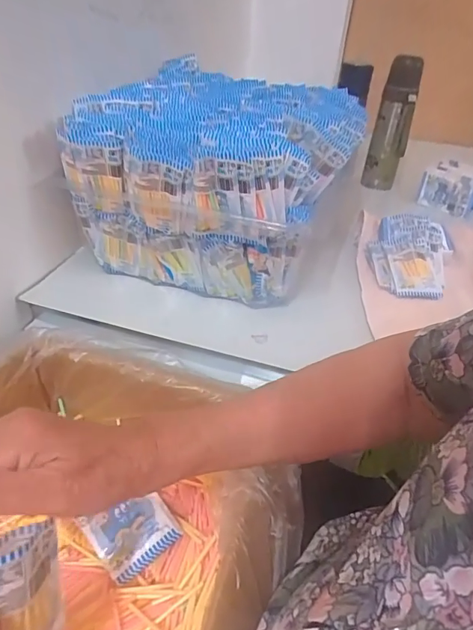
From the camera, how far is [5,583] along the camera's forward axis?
9.87 inches

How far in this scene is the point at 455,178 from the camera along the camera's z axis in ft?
2.818

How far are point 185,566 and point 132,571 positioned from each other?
1.85 inches

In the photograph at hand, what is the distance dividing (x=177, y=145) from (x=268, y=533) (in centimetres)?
38.8

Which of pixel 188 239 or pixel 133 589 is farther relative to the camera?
pixel 188 239

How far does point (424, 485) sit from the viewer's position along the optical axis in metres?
0.240

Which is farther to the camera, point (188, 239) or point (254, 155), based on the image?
point (188, 239)

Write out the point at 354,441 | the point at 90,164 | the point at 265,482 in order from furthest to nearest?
the point at 90,164 > the point at 265,482 > the point at 354,441

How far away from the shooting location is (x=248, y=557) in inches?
12.75

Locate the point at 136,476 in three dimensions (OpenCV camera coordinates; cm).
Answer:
(-5.8, 9.4, 26.2)

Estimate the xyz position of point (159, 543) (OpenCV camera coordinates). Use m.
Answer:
(-0.072, 0.214, 0.420)

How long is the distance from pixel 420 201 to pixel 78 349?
2.480 ft

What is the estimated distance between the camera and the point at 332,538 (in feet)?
1.273

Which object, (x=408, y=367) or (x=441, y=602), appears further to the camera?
(x=408, y=367)

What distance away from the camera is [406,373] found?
31.8 cm

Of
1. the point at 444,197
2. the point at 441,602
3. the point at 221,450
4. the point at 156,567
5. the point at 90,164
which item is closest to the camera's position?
the point at 441,602

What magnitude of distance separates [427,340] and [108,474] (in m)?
0.227

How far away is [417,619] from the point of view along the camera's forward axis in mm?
198

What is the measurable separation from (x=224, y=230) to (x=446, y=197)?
22.62 inches

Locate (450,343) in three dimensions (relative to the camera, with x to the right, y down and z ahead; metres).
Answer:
(0.139, 0.018, 0.292)

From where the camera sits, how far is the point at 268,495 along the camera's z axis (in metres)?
0.357

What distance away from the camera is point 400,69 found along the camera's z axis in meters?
0.846
